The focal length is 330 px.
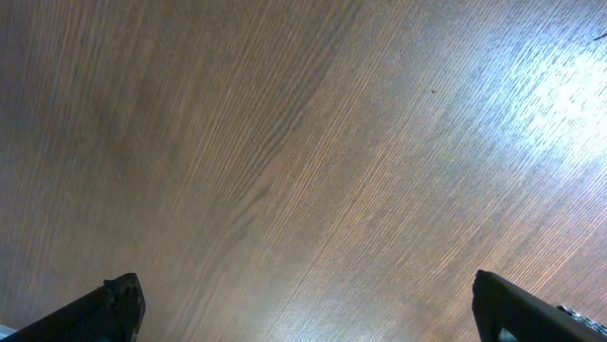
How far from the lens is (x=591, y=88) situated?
261 mm

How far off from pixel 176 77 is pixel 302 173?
13.2 centimetres

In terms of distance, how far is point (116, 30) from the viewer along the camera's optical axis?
0.842 ft

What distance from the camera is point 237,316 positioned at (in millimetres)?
353

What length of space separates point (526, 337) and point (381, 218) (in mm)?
238

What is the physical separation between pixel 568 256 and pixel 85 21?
1.558 feet

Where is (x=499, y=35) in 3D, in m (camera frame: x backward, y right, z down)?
(-0.250, 0.149, -0.104)

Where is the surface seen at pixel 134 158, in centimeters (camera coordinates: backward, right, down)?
(-29.4, -15.3, -1.1)

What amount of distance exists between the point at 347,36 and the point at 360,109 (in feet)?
0.189

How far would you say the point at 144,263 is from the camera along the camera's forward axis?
0.333 metres

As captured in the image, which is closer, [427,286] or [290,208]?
[290,208]

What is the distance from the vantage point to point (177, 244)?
32.3 centimetres

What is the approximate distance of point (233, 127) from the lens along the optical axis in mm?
281

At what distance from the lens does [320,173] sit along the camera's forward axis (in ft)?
0.961

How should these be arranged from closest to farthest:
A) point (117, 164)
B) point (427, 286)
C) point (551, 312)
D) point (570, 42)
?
1. point (551, 312)
2. point (570, 42)
3. point (117, 164)
4. point (427, 286)

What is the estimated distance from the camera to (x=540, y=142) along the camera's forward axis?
278mm

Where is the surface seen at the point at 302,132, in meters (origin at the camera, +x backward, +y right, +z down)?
(-0.281, -0.001, -0.033)

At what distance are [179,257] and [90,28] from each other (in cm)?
21.7

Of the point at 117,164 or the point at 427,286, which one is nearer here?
the point at 117,164

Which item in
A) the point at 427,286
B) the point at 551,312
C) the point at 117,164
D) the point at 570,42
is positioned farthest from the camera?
the point at 427,286

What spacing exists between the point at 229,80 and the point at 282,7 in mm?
70

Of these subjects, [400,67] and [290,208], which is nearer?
[400,67]

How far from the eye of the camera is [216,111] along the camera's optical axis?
0.276m
